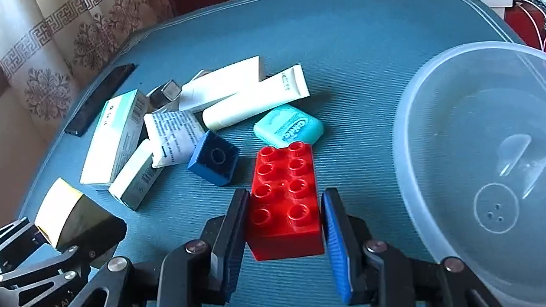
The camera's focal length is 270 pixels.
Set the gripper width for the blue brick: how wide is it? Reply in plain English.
Approximately 0.035 metres.
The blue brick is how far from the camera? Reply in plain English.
The depth is 0.201 metres.
